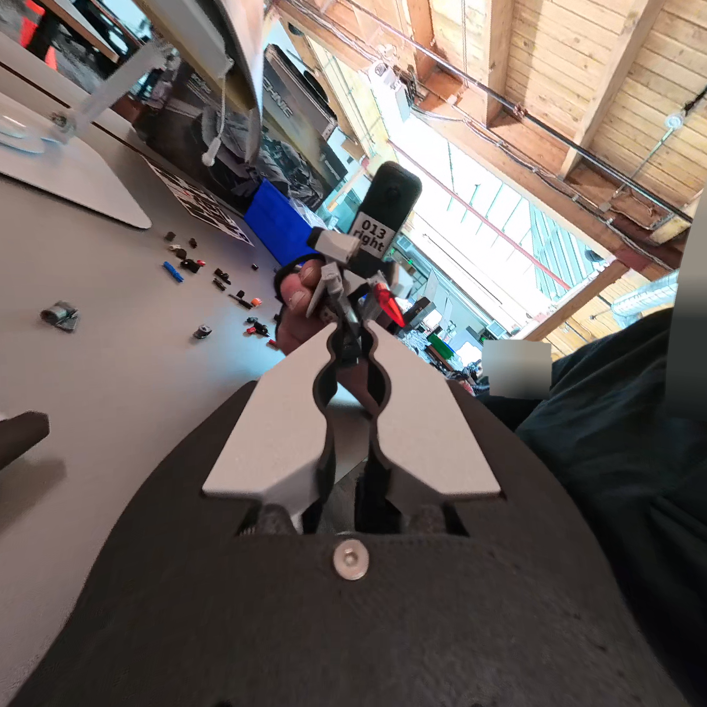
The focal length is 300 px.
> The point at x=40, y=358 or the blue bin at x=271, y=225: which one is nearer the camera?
Of the point at x=40, y=358 and the blue bin at x=271, y=225, nearest the camera position is the point at x=40, y=358.
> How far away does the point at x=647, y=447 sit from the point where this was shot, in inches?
The point at x=647, y=447 lies at roughly 7.9 in from the camera.
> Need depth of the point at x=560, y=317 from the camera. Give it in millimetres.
In camera coordinates, the point at x=560, y=317 has a depth of 3687 mm.
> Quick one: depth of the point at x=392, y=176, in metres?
The point at x=392, y=176 has a depth from the camera of 0.258 m.
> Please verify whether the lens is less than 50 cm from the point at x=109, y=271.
Yes.
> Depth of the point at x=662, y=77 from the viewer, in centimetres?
Looking through the camera, the point at x=662, y=77 is about 236.5 cm away.
